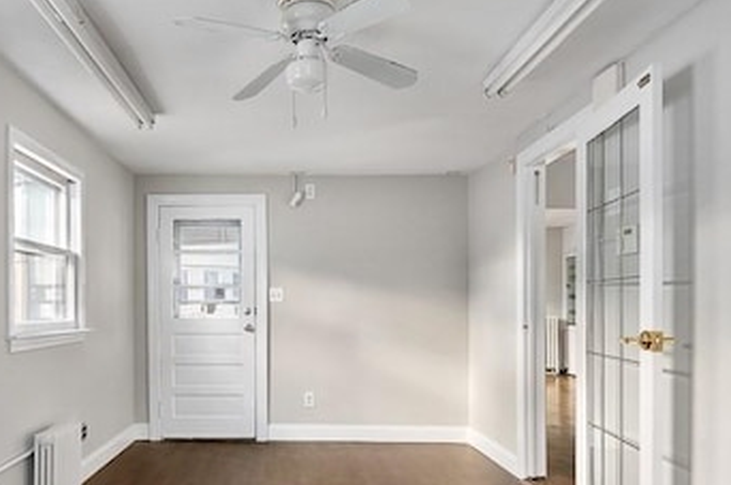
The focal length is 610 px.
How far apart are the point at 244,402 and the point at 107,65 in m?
3.33

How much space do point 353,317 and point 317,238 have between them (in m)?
0.77

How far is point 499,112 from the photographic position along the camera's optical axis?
399cm

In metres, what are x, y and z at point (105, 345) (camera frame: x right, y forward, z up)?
(-1.97, 4.34, -0.77)

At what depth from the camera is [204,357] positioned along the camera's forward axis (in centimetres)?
520

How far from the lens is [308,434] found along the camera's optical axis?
524 centimetres

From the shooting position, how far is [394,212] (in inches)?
219

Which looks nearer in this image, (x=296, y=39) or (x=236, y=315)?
(x=296, y=39)

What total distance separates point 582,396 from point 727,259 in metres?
1.16

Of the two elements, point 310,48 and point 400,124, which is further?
point 400,124

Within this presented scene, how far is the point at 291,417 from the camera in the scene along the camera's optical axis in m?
5.26

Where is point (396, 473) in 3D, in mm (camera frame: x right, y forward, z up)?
(214, 4324, -1673)

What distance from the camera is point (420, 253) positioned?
554cm

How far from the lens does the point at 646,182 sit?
2.71 m

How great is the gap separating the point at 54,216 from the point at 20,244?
68cm

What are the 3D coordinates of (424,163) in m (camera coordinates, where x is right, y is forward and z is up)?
(0.45, 5.24, 0.63)

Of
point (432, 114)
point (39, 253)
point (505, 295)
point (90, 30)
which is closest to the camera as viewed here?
point (90, 30)

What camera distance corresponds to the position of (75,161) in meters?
3.82

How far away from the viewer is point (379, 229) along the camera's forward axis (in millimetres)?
5539

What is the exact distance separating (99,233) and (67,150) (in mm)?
803

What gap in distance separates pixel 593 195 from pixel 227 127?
2223 millimetres

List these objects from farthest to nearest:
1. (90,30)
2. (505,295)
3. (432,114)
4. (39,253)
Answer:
(505,295) > (432,114) > (39,253) > (90,30)

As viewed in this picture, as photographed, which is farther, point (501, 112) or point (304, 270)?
point (304, 270)
